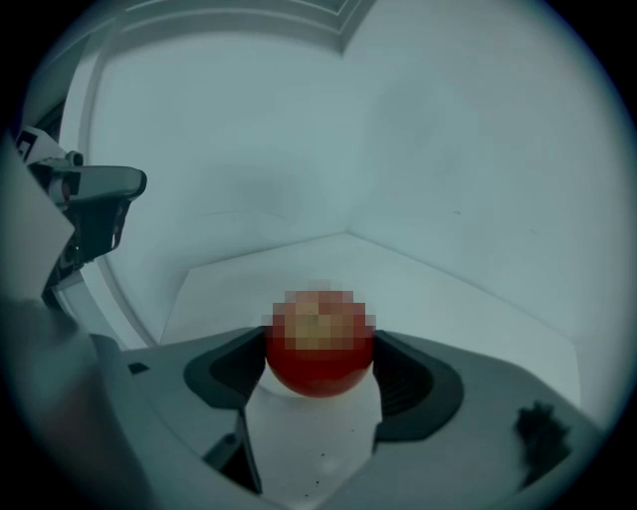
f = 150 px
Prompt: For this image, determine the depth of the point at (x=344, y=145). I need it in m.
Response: 0.525

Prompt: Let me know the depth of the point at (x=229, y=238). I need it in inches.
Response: 17.9

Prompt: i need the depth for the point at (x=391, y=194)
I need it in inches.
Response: 16.9

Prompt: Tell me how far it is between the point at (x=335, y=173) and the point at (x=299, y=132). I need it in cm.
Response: 20.6

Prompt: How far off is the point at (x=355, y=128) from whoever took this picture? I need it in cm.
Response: 46.6

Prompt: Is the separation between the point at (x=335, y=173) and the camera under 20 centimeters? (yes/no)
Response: No

